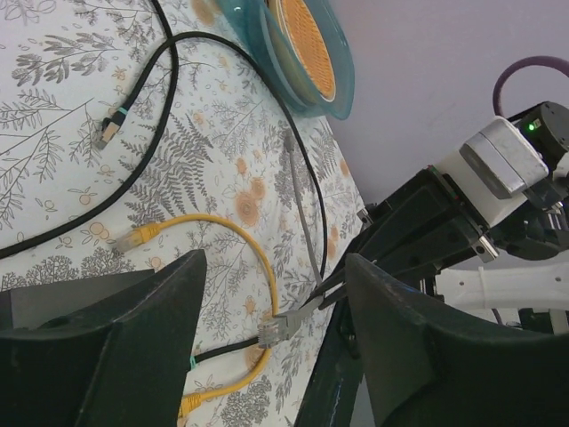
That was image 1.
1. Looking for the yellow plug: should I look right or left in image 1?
left
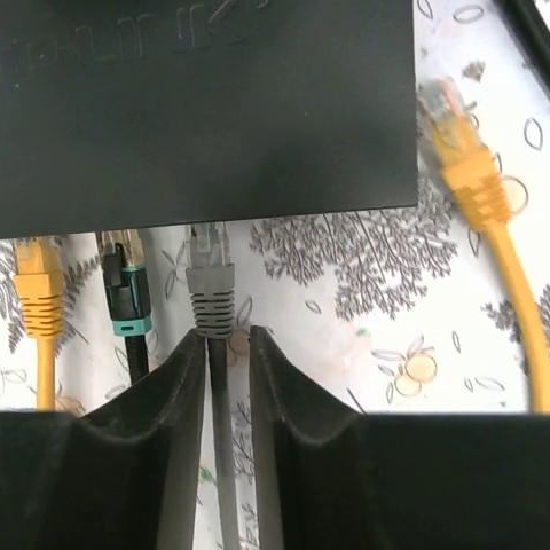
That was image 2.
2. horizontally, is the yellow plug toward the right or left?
right
